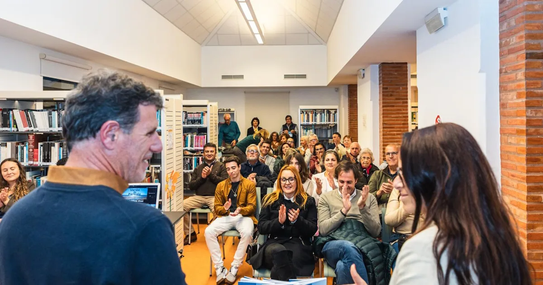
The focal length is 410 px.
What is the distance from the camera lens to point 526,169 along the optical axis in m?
2.94

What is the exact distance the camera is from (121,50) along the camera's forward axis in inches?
285

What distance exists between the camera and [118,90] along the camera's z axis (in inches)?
37.1

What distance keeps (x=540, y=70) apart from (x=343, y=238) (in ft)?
6.57

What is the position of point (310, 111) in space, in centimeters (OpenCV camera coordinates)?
(110, -86, 1147)

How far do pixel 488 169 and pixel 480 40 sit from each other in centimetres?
257

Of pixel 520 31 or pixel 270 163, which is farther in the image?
pixel 270 163

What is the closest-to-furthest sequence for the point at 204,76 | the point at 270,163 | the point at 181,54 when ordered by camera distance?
1. the point at 270,163
2. the point at 181,54
3. the point at 204,76

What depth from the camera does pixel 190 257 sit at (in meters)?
5.33

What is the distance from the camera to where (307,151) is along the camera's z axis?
781 cm

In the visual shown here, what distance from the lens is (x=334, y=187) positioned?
16.4 feet

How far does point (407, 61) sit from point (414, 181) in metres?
6.92

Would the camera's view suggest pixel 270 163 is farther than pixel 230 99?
No

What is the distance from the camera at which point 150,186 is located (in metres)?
4.09

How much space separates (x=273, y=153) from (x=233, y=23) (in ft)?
16.5

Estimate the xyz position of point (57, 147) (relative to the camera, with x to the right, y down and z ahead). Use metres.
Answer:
(-2.70, 0.07, 5.13)

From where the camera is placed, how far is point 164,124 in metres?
5.08

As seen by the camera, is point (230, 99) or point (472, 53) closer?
point (472, 53)

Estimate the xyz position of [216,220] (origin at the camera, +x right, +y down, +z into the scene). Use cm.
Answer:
(-65, 92, 480)

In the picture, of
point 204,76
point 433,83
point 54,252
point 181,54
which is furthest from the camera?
point 204,76

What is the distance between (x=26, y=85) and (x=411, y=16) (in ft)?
17.4

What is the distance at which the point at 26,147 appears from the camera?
16.9 ft

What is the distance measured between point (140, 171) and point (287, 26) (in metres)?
11.4
